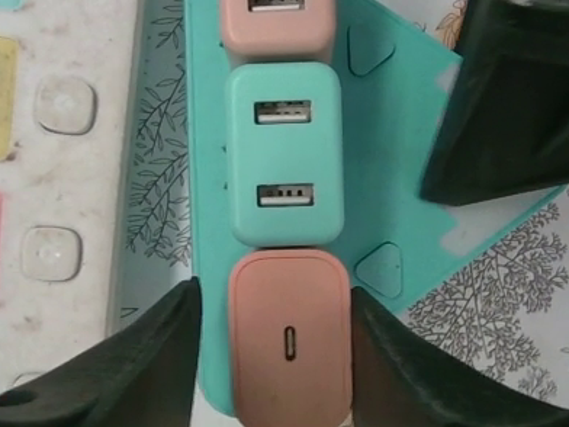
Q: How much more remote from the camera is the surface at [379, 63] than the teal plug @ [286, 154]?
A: roughly 41 mm
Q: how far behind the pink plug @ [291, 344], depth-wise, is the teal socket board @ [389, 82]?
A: roughly 39 mm
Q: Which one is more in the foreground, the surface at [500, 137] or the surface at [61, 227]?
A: the surface at [500, 137]
